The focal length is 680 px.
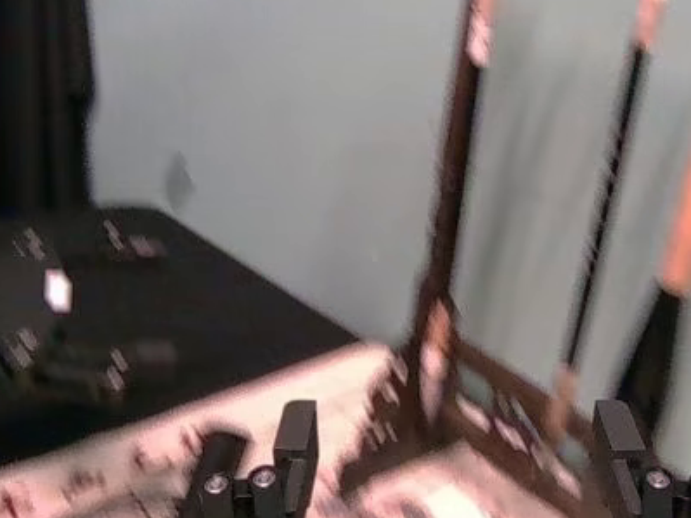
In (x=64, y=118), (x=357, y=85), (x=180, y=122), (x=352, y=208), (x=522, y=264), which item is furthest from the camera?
(x=64, y=118)

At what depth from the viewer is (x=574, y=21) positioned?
0.413m

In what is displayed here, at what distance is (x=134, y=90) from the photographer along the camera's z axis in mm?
913

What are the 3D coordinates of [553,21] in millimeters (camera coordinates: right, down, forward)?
(136, -155, 424)

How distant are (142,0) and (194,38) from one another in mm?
130

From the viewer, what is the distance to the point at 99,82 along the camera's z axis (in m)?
0.991

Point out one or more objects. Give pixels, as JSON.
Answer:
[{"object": "tall dark wooden brush rack", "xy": [459, 137]}]

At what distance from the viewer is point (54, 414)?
0.502 meters

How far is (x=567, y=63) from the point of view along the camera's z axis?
423 millimetres

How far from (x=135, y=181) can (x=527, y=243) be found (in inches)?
25.20

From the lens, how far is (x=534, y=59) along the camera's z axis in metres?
0.441

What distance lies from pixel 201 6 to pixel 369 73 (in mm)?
288

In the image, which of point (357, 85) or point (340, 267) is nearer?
point (357, 85)

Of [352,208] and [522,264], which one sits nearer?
[522,264]

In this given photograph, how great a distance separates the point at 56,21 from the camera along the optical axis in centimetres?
92.4

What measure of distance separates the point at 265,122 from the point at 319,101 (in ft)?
0.323

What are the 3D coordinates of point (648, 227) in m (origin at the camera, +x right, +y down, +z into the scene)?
(0.192, -0.019, 0.413)

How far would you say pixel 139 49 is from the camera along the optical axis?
0.880 metres
